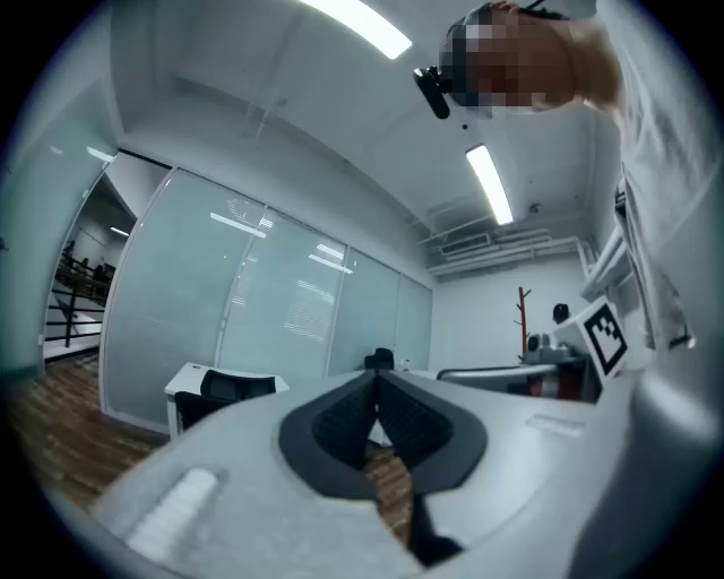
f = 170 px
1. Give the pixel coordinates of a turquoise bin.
The camera can't see the turquoise bin from here.
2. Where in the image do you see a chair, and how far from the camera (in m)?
[225, 389], 0.55 meters
